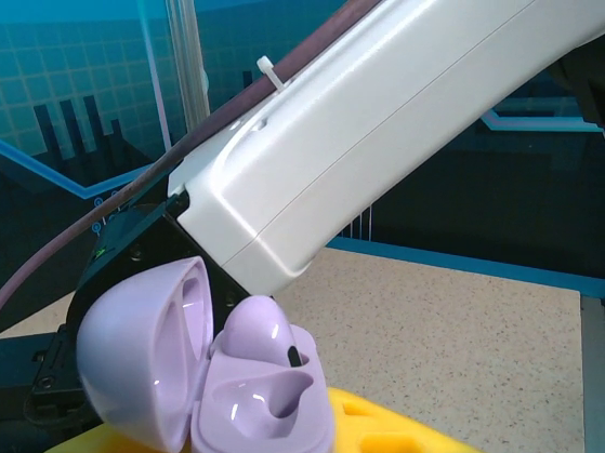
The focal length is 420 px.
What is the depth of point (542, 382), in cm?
43.2
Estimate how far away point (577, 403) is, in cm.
40.3
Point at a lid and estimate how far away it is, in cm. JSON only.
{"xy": [144, 340], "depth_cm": 5.5}
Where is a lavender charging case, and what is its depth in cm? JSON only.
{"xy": [161, 383], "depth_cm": 5.8}
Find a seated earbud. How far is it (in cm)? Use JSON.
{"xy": [257, 334], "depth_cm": 7.5}
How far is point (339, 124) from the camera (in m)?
0.14
